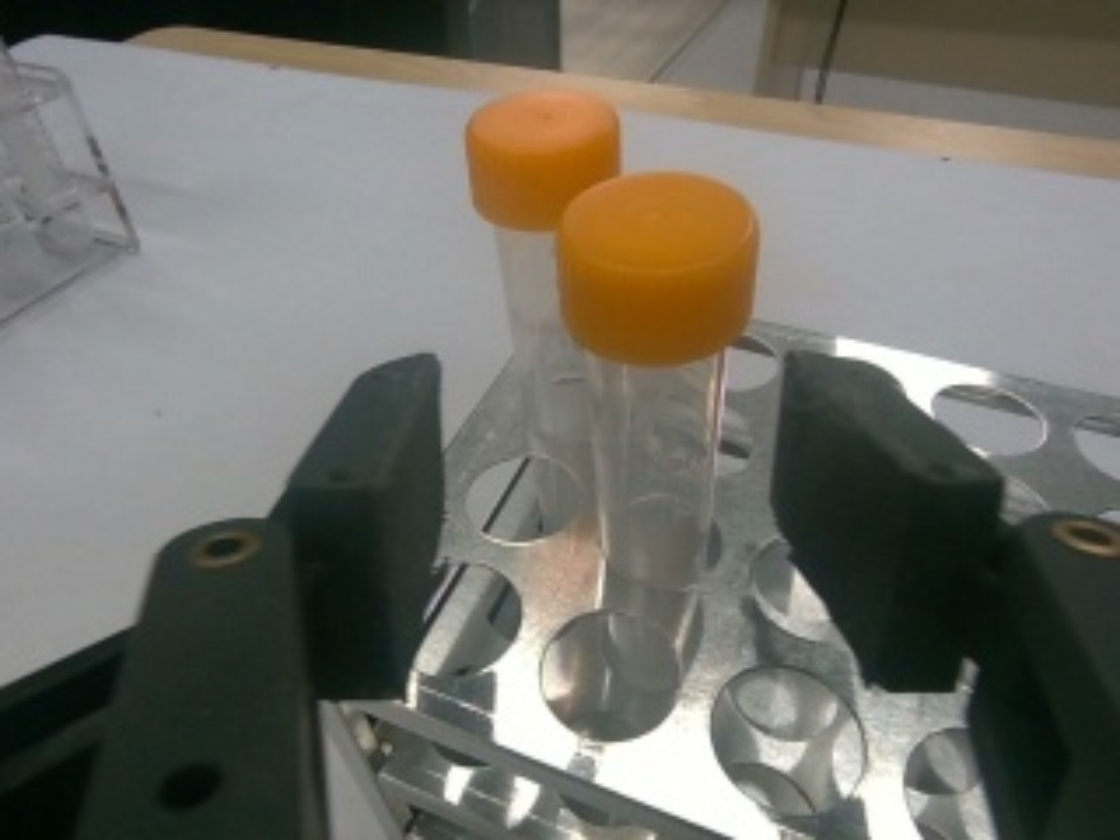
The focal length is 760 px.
The vertical direction in the picture that takes the perforated metal rack at 621,708 to the orange cap at 544,131 is up.
Sliding the perforated metal rack at 621,708 over to the orange-capped tube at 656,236 would move it in the image in this vertical direction: up.
